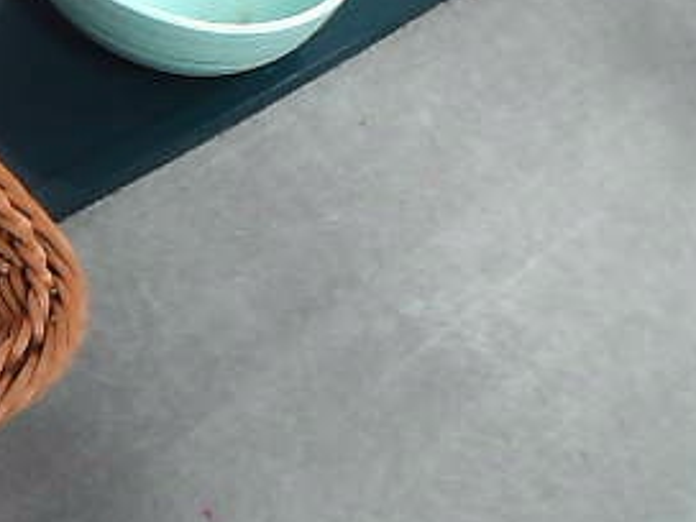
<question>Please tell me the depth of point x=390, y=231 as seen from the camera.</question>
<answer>0.420m</answer>
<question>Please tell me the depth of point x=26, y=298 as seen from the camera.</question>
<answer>0.306m</answer>
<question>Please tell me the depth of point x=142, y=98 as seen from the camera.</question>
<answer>0.414m</answer>
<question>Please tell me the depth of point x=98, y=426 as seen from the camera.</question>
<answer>0.356m</answer>
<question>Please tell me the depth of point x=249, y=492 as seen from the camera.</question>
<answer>0.359m</answer>
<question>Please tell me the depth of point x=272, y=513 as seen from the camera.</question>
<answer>0.358m</answer>
